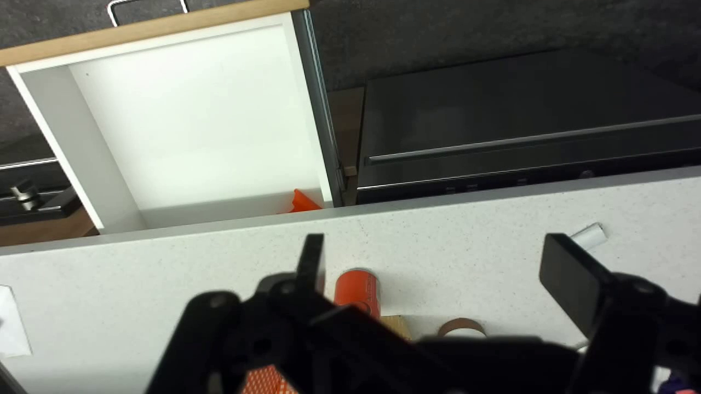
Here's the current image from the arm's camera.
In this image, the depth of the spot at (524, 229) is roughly 0.527 m.
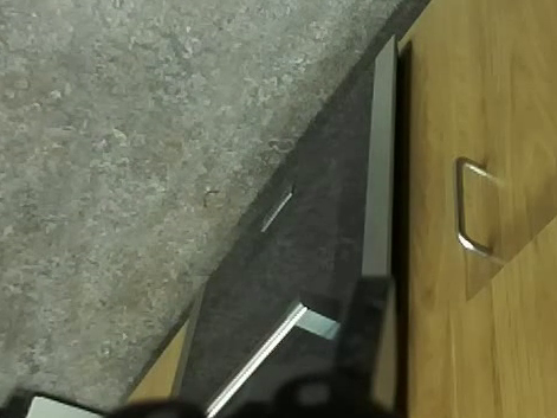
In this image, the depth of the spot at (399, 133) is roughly 0.965 m.
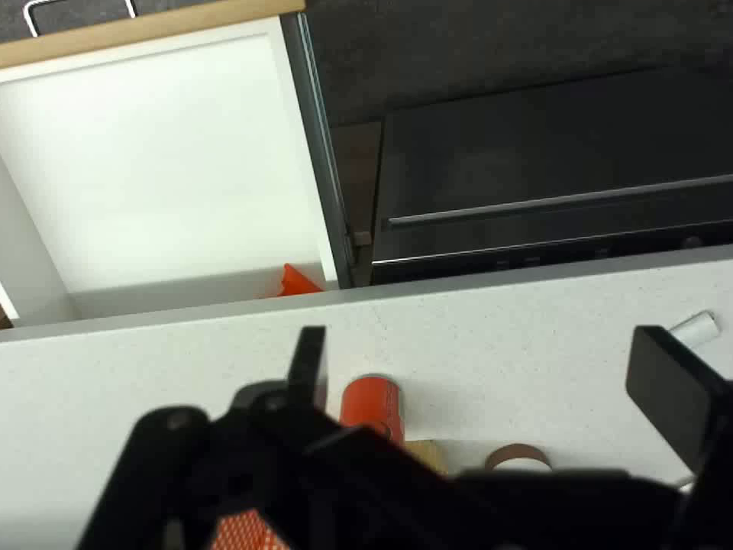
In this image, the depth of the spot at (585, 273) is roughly 0.512 m.
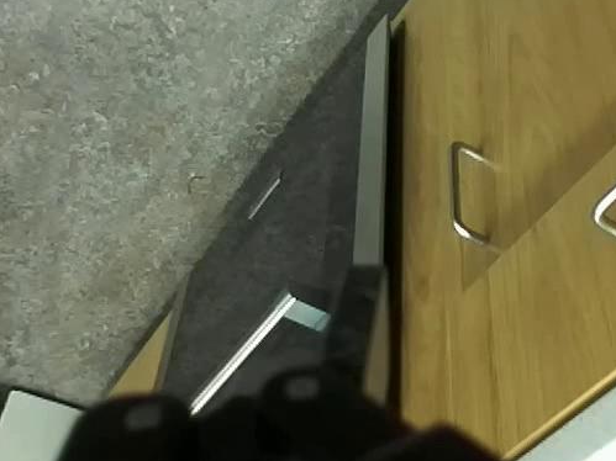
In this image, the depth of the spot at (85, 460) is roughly 0.107 m.
